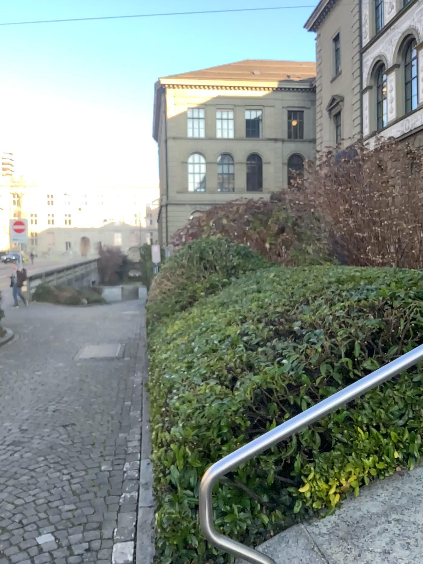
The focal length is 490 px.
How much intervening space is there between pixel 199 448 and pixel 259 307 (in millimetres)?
1760

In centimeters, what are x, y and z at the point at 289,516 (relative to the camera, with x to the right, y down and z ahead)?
(39, 117, 246)

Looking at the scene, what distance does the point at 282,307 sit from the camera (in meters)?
3.77

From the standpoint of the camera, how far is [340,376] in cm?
244

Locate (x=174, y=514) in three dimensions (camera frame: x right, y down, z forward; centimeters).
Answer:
(-19, 122, 260)

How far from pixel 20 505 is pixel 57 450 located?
36.1 inches

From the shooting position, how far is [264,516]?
95.1 inches

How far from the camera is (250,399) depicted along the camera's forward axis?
2455mm

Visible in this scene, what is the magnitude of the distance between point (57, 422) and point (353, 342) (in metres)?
3.47

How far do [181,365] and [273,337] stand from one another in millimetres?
815

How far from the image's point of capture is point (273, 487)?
98.2 inches

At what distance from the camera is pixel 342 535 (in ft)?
7.23

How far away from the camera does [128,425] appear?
195 inches

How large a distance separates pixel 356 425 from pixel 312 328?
2.16 ft

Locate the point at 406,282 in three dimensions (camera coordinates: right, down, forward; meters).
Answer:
(1.26, 0.00, 3.20)

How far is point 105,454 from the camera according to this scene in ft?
14.0

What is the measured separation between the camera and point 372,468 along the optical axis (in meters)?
2.47

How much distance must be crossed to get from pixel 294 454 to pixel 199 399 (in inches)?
22.3
